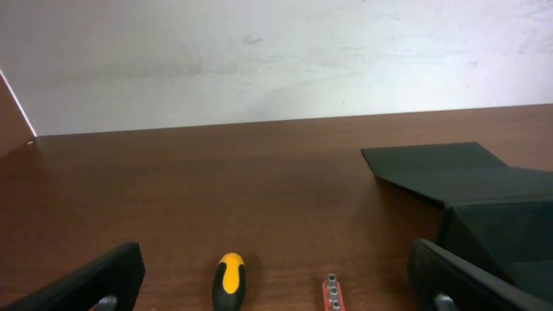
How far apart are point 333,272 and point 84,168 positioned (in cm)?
45.1

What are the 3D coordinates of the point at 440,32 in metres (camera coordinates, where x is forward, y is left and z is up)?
(0.543, -0.319, 0.243)

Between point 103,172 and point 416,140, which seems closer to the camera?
point 103,172

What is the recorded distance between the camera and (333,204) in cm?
37.4

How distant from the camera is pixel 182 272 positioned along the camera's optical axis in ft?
0.96

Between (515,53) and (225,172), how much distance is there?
0.63 m

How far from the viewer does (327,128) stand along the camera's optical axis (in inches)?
22.79

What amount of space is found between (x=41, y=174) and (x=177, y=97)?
273 millimetres

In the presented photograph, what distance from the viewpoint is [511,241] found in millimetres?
258

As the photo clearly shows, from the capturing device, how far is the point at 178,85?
0.57 metres

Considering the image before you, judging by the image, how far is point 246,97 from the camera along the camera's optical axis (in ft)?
1.94

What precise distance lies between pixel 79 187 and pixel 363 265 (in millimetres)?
432

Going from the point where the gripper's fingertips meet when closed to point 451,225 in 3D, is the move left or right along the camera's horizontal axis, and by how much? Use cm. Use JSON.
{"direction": "right", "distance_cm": 15.5}

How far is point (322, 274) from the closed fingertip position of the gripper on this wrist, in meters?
0.21

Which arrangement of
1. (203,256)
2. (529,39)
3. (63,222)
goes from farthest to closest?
(529,39)
(63,222)
(203,256)

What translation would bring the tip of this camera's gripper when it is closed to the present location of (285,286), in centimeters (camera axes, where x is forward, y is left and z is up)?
(17.7, -0.9, -9.3)

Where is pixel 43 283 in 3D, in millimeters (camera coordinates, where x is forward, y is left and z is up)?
(287, 241, -131)

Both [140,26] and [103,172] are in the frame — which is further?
[140,26]

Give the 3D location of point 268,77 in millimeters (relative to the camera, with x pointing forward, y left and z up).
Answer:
(573, 18, 162)

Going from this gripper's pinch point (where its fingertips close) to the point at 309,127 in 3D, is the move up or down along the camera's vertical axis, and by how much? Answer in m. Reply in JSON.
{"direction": "up", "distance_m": 0.094}

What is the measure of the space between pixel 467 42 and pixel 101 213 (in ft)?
2.34

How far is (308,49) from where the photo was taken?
0.55m

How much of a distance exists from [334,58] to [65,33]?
1.683ft

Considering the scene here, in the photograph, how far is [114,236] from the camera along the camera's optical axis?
1.119ft

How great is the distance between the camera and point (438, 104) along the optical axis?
2.033 feet

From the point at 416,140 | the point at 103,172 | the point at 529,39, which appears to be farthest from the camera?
the point at 529,39
